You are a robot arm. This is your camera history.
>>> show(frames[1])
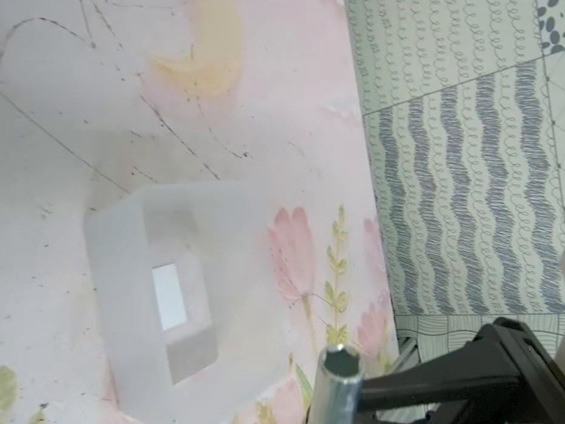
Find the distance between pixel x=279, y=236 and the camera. 45.2 cm
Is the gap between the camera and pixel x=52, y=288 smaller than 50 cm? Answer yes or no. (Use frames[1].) Yes
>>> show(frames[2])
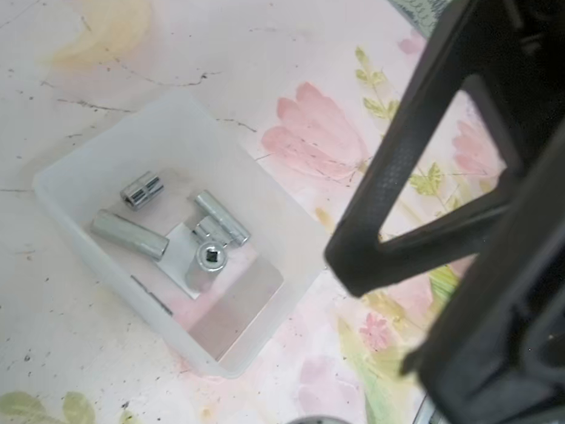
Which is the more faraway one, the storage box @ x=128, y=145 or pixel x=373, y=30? Pixel x=373, y=30
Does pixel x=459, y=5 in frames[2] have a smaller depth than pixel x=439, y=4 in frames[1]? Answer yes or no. Yes
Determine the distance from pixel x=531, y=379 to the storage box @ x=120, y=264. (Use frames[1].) 22.3 cm
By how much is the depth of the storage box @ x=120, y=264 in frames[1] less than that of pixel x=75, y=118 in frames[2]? 7.2 cm
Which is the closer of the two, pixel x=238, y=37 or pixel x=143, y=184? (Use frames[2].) Pixel x=143, y=184
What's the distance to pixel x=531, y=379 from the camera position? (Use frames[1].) 14.4 cm
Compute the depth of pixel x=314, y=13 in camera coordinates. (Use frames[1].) 58.5 cm
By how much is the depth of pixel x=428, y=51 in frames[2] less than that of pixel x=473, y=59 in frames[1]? 52.0 cm
